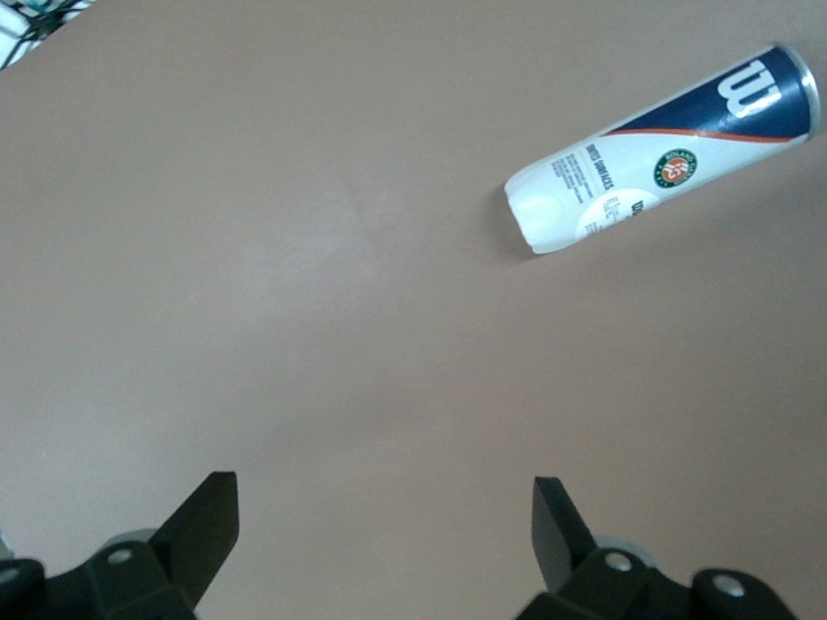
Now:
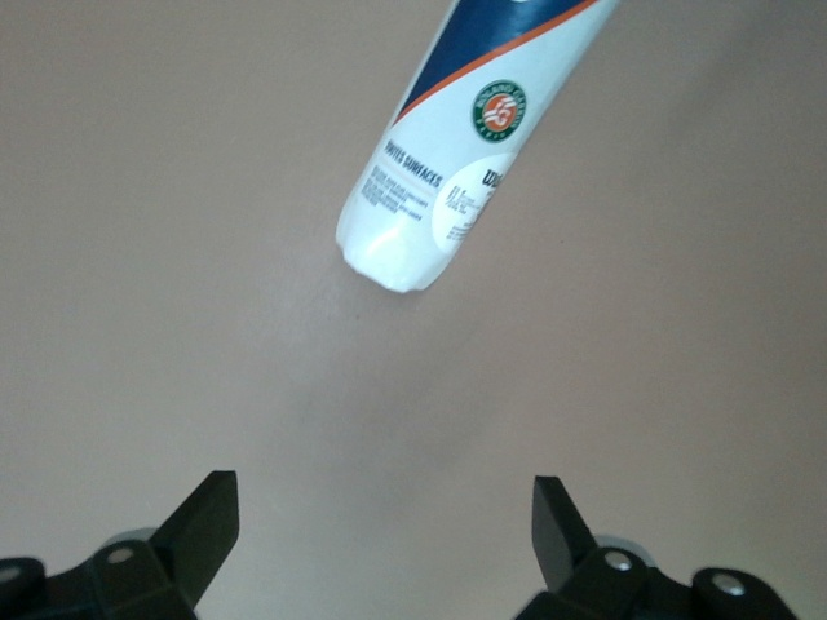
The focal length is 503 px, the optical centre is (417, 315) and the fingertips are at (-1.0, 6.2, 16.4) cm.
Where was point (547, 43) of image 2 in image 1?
[729, 147]
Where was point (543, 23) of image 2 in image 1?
[735, 134]
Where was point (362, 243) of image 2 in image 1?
[530, 195]
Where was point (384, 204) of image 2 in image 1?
[564, 180]
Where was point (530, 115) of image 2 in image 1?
[688, 183]
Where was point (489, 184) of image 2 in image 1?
[633, 209]
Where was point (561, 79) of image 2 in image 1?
[721, 173]
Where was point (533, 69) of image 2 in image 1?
[710, 156]
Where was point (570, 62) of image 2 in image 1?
[733, 167]
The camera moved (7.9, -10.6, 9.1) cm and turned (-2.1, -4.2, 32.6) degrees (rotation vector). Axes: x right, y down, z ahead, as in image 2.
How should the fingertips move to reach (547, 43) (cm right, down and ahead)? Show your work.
Same point in image 1: (729, 147)
Lens distortion: small
With the camera's turn undone = (729, 147) rotated by (2.1, 4.2, -32.6) degrees = (630, -42)
Parallax in y = -42 - 43 = -85 px
Pixels from centre = -42 - 315 = -357 px
Depth = (focal length * move down - pixels from centre * move ahead) / parallax = (503 * (-10.6) - (-357) * 9.1) / (-85) = (-5331.8 - (-3248.7)) / (-85) = -2083.1 / (-85) = 24.5 cm
Right of the camera ~ 6.4 cm
Down from the camera ~ -13.4 cm
From the fingertips = (right, down, depth) - fingertips = (6.4, -13.4, 24.5) - (-1.0, 6.2, 16.4) = (7.4, -19.6, 8.1) cm
Between the fingers? no
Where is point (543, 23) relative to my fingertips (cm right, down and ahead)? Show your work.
Same point in image 1: (735, 134)
Lens distortion: small
With the camera's turn undone = (735, 134) rotated by (2.1, 4.2, -32.6) degrees = (629, -58)
Parallax in x = 629 - 543 = 86 px
Pixels from centre = 629 - 417 = 212 px
Depth = (focal length * move right - pixels from centre * move ahead) / parallax = (503 * 7.9 - 212 * 9.1) / 86 = (3973.7 - 1929.2) / 86 = 2044.5 / 86 = 23.8 cm
Right of the camera ~ 6.0 cm
Down from the camera ~ -14.0 cm
From the fingertips = (right, down, depth) - fingertips = (6.0, -14.0, 23.8) - (-1.0, 6.2, 16.4) = (7.0, -20.2, 7.4) cm
Between the fingers? no
